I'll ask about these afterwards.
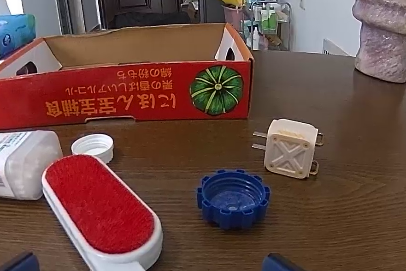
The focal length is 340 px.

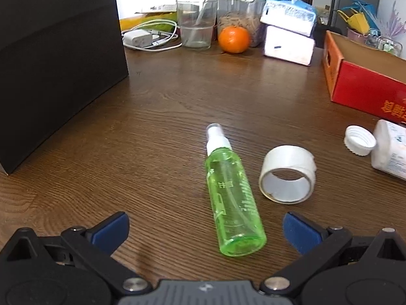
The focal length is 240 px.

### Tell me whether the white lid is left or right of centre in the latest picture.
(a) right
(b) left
a

